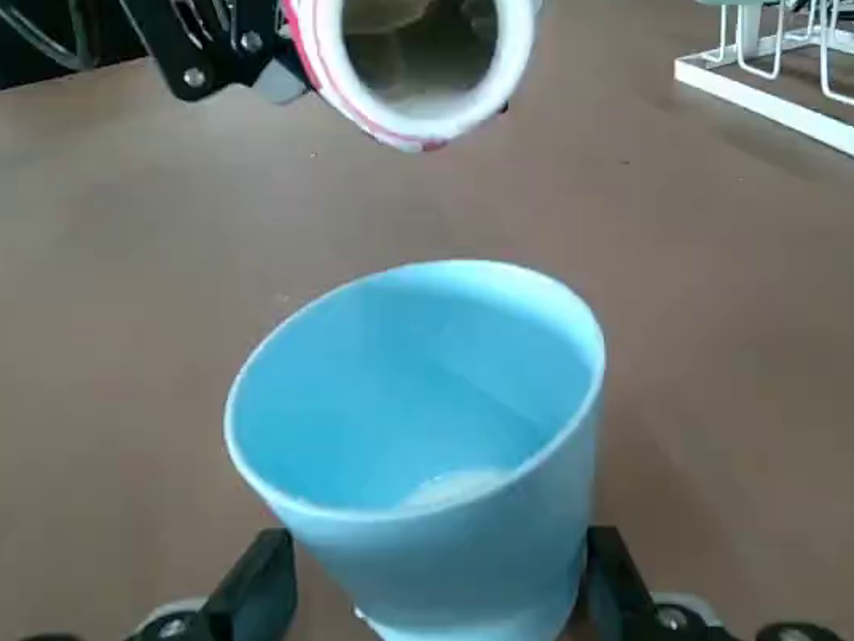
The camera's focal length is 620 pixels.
Operator: In gripper coordinates, how is the blue ceramic cup at (410, 420) offset from the fingertips? Use a full sentence.
Robot: For the tool tip to get to the blue ceramic cup at (410, 420), move it 0.9 cm to the left, 3.0 cm up and 0.8 cm forward.
